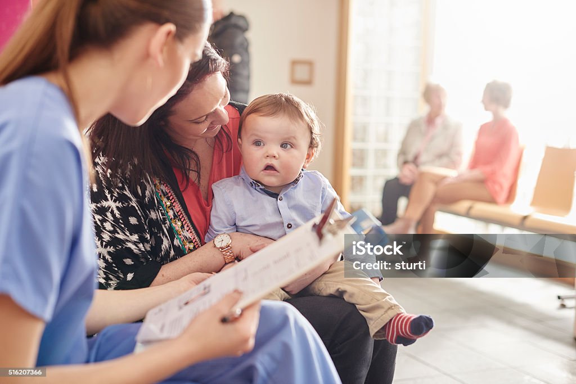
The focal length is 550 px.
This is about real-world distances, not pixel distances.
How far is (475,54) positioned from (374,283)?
459 cm

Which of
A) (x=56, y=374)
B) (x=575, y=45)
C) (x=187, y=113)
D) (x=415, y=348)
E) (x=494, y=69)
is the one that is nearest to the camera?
(x=56, y=374)

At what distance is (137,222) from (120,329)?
16.0 inches

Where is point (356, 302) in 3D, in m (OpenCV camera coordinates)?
(0.18, 0.28, 1.42)

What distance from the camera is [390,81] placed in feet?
19.9

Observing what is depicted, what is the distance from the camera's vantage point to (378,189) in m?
6.15

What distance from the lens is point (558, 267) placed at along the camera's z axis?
13.0ft

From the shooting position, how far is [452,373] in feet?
7.79

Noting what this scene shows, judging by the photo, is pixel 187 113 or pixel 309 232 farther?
pixel 187 113

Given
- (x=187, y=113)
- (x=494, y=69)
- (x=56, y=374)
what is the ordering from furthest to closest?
(x=494, y=69) > (x=187, y=113) > (x=56, y=374)

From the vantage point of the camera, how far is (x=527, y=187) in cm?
489

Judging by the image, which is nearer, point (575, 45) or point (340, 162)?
point (575, 45)

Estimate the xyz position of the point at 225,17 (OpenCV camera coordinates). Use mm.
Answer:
(-481, -1349, 4293)

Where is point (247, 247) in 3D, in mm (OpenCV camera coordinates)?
(-106, 146, 1467)

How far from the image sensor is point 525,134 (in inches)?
191

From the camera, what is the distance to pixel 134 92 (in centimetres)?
84

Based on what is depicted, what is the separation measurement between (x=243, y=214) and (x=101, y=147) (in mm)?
420

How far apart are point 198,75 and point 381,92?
4.86 meters

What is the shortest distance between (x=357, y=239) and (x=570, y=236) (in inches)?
108

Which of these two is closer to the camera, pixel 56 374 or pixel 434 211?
pixel 56 374

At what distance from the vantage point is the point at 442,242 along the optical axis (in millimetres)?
4910

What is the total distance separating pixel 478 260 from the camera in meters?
4.39

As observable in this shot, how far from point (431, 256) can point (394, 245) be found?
382mm
